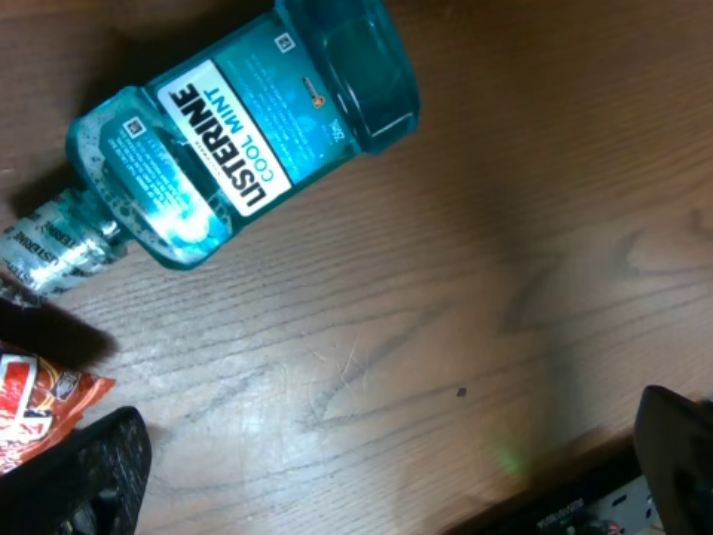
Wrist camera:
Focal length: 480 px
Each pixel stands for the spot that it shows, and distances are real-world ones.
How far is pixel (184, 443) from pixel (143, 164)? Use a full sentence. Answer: The direct distance between pixel (184, 443) and pixel (143, 164) works out to 0.16 metres.
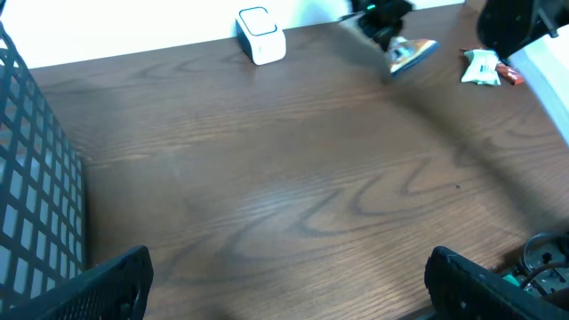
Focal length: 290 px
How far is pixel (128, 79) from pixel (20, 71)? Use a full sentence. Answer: The direct distance between pixel (128, 79) and pixel (20, 71) works out to 0.33 metres.
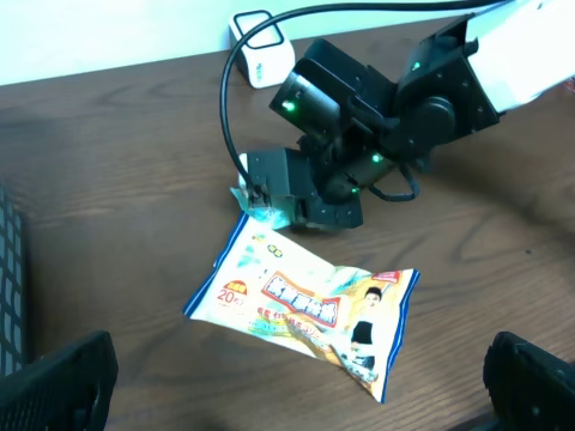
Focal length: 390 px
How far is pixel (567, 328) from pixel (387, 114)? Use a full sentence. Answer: The direct distance between pixel (567, 328) and pixel (387, 114) works out to 0.34 metres.
